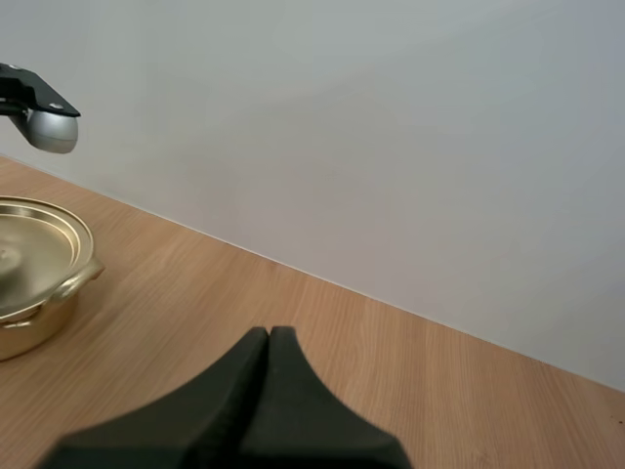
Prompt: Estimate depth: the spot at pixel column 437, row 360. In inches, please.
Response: It's about 17 inches away.

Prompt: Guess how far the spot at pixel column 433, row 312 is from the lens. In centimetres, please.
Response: The spot at pixel column 433, row 312 sits about 49 centimetres away.

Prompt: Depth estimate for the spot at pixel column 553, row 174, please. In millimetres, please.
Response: Roughly 365 millimetres from the viewpoint.

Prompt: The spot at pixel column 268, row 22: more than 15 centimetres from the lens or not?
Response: yes

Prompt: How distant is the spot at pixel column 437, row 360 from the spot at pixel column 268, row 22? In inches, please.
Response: About 16 inches.

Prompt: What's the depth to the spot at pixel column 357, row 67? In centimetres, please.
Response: Roughly 36 centimetres from the viewpoint.

